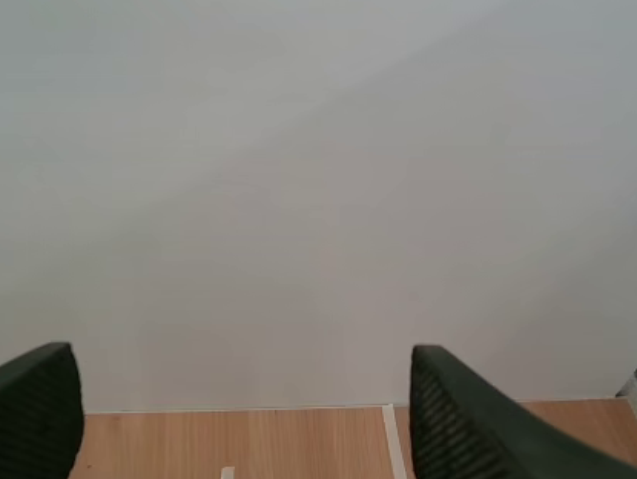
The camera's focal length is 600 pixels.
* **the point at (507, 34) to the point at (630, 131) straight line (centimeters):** 12.7
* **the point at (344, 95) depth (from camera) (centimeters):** 35.9
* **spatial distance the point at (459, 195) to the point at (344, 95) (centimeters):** 12.3
